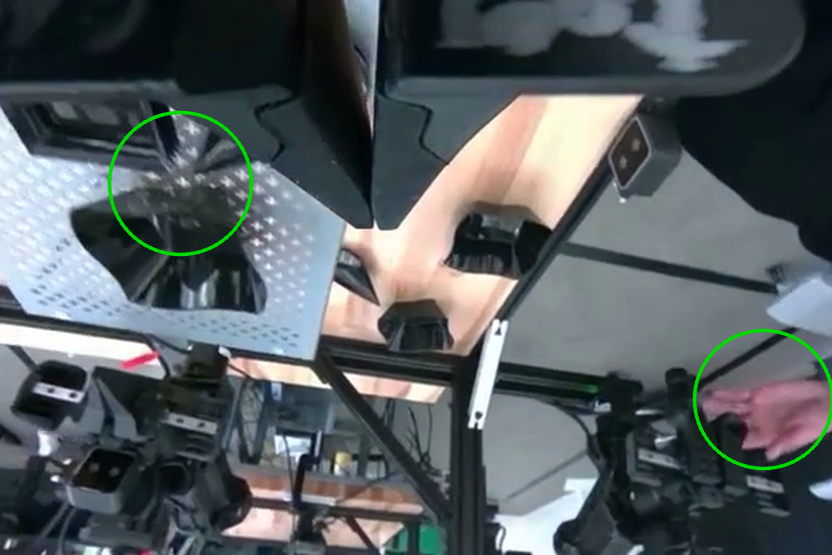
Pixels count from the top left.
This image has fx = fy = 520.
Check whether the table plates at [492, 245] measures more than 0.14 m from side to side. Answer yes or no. no
